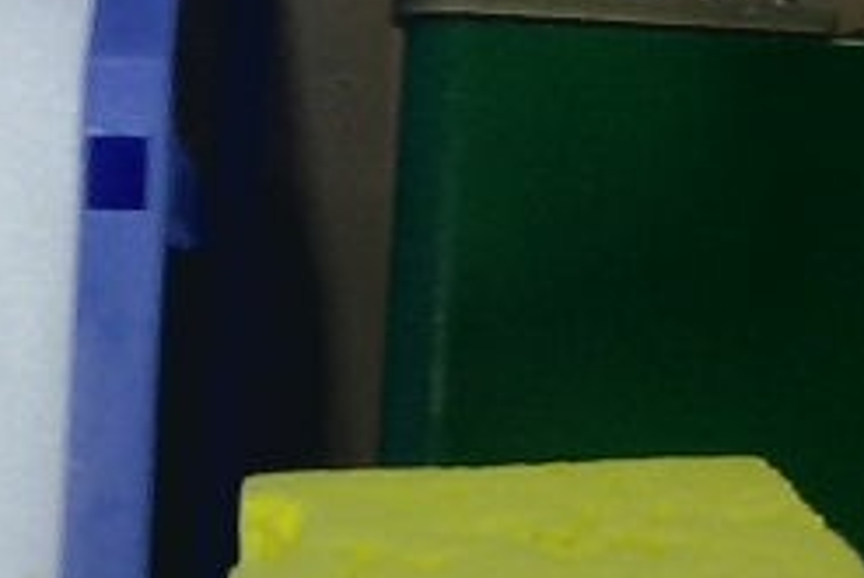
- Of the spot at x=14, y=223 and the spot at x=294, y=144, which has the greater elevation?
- The spot at x=14, y=223.
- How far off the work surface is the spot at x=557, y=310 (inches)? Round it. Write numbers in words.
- Three inches.
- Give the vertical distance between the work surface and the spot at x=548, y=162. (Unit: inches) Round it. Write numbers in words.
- Three inches.
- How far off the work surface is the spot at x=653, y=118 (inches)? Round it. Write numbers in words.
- Three inches.
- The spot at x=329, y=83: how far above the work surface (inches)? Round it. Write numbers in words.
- Zero inches.
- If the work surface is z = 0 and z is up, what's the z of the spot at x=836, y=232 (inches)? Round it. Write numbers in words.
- Three inches.
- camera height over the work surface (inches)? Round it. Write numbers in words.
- Fourteen inches.
